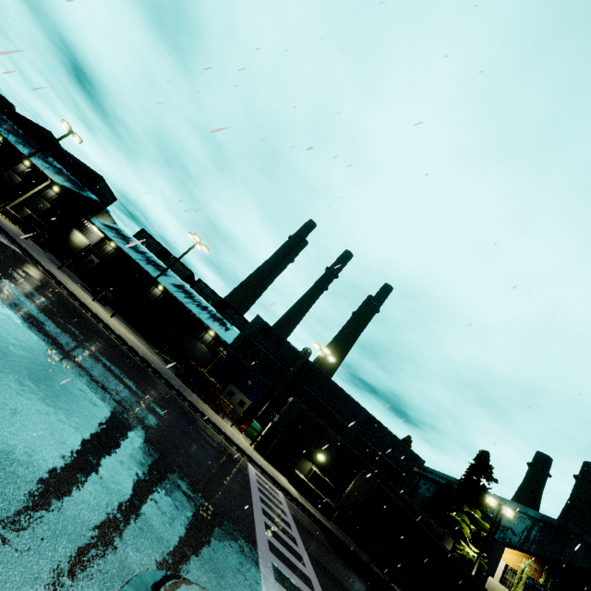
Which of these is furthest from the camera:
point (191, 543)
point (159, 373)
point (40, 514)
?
point (159, 373)

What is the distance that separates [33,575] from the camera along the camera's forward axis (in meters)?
3.21

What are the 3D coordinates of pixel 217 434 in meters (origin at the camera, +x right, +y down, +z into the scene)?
(-4.88, 8.69, 18.48)

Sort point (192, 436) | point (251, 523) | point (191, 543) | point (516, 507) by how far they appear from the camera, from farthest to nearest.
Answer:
point (516, 507), point (192, 436), point (251, 523), point (191, 543)

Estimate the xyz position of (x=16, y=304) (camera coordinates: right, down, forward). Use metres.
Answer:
(-9.70, 0.30, 10.26)

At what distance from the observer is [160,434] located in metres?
10.3

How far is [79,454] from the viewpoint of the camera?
571 cm

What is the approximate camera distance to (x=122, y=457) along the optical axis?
22.6 feet

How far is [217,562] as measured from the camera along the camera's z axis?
6199mm

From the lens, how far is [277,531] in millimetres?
11141

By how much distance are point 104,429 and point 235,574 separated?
450cm

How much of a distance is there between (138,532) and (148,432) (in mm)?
4869

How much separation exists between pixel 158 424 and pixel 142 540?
6.61 meters

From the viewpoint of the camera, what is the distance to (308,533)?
14.8 m

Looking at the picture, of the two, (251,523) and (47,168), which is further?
(47,168)

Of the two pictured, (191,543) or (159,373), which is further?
(159,373)

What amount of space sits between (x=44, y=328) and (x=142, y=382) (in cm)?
558

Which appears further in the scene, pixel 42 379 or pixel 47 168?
pixel 47 168

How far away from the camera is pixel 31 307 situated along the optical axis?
37.0 feet

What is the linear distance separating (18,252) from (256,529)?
70.8 ft

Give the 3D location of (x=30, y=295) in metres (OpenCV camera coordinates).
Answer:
(-11.22, 0.02, 12.48)

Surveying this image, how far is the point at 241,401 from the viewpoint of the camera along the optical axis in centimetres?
3166

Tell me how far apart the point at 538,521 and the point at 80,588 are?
180 feet
